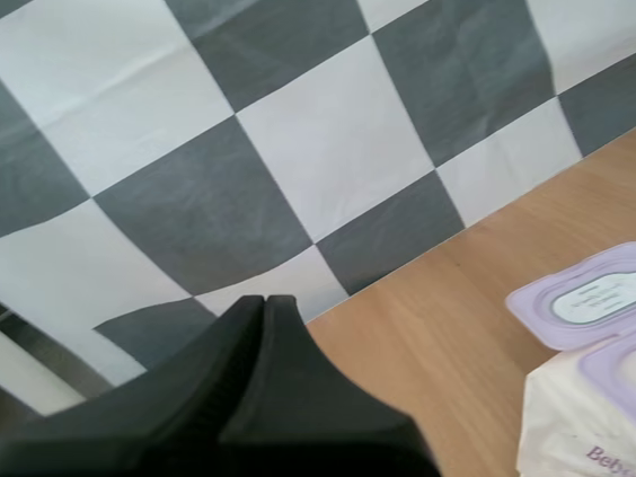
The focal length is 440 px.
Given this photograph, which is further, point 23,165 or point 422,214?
point 422,214

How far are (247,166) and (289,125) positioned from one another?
59mm

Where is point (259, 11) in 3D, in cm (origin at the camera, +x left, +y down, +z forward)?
(5.3, -20.7, 39.6)

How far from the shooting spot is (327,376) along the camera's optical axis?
0.267 feet

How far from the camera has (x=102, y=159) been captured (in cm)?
40.9

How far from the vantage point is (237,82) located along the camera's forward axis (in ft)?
1.361

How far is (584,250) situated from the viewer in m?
0.394

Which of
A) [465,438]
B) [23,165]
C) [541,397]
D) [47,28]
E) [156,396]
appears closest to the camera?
[156,396]

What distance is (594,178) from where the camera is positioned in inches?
18.16

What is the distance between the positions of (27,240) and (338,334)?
0.323 metres

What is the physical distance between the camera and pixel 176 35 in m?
0.386

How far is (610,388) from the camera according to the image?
219 mm

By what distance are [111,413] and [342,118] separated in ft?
1.372

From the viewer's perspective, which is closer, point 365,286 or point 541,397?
point 541,397

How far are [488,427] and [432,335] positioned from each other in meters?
0.103

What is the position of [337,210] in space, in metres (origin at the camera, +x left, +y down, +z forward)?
(-0.021, -0.031, 0.475)

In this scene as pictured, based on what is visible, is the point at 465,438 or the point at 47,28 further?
the point at 47,28

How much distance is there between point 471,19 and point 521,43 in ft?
0.197

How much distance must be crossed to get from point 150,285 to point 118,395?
425 millimetres

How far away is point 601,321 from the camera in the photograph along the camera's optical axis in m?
0.261

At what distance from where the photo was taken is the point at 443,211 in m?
0.492

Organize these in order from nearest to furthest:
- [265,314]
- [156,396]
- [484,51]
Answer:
[156,396]
[265,314]
[484,51]

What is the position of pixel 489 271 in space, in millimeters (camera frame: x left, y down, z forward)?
(-170, 32, 430)
